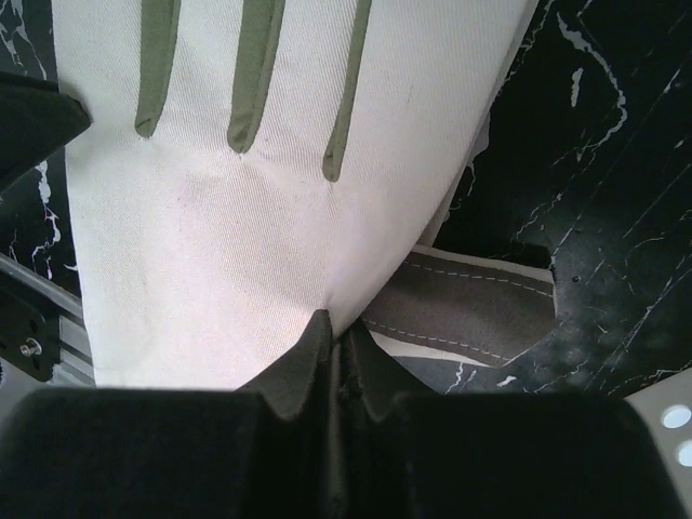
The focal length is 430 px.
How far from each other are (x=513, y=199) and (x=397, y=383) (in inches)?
3.72

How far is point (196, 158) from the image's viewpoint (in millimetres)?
143

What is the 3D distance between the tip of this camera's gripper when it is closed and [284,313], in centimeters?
2.2

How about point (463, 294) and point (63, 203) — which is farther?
point (63, 203)

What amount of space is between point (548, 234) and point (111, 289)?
176mm

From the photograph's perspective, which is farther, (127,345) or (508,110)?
(127,345)

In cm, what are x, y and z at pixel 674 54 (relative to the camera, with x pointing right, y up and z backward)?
(9.3, 5.9, -11.9)

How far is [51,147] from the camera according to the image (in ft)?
0.46

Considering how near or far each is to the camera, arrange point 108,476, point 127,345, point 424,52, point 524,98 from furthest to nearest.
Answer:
point 127,345 > point 524,98 > point 424,52 > point 108,476

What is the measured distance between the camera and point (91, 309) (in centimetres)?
18.9

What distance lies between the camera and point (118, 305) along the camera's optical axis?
18.4cm

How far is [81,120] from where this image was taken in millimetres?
143

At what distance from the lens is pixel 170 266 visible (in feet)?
0.54

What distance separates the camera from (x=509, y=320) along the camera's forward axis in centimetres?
13.4

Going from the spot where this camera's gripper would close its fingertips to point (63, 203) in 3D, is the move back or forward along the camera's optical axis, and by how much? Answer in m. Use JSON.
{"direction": "forward", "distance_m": 0.083}

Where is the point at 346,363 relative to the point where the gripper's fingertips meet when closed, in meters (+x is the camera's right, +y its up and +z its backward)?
(0.002, -0.004, 0.050)

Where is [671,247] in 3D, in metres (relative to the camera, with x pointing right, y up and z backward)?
(0.107, 0.006, -0.137)

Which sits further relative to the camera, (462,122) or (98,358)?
(98,358)

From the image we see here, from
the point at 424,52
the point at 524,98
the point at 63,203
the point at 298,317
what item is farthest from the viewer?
the point at 63,203

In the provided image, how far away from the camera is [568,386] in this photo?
0.554ft

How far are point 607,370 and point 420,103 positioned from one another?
124mm

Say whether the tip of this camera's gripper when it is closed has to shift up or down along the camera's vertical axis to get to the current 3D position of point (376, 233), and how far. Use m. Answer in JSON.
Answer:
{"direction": "up", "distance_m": 0.029}

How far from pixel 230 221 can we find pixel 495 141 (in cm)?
9.5

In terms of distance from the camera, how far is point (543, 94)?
13.4 centimetres

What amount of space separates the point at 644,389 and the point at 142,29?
0.21 metres

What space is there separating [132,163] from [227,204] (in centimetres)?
4.0

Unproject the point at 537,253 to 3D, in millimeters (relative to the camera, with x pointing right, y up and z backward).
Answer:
(69, 4, -153)
